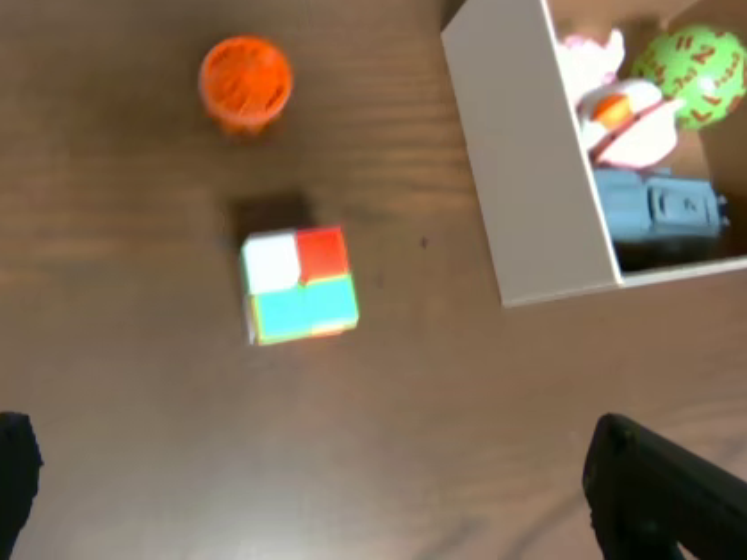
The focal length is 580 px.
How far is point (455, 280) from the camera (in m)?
0.357
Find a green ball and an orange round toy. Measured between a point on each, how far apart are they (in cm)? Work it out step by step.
Green ball: pixel (696, 61), depth ≈ 34.9 cm
Orange round toy: pixel (245, 77), depth ≈ 33.1 cm
Gap across the image ≈ 27.3 cm
Depth gap = 34.9 − 33.1 = 1.8 cm
Total distance = √(gap across the image² + depth gap²) = √(27.3² + 1.8²) = 27.4 cm
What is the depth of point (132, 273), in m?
0.322
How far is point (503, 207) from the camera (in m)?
0.340
